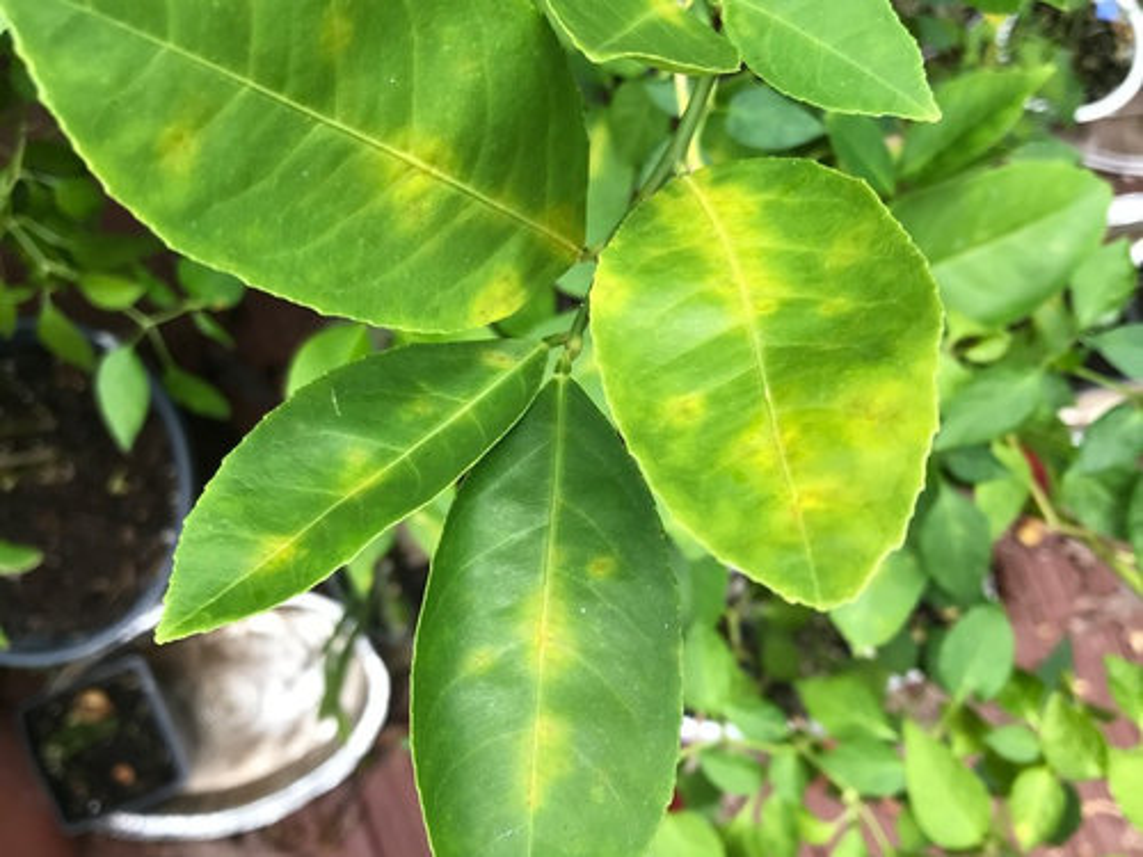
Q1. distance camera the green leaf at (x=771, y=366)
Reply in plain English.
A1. The picture puts the green leaf at (x=771, y=366) at a depth of 31.5 centimeters.

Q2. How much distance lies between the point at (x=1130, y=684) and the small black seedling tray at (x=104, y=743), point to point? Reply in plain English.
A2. The vector from the point at (x=1130, y=684) to the small black seedling tray at (x=104, y=743) has a length of 53.6 centimeters.

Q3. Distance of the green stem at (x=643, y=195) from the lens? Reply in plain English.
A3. From the lens, the green stem at (x=643, y=195) is about 37.0 centimeters away.

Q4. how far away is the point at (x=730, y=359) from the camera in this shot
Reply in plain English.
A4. The distance from the camera to the point at (x=730, y=359) is 31.7 centimeters.

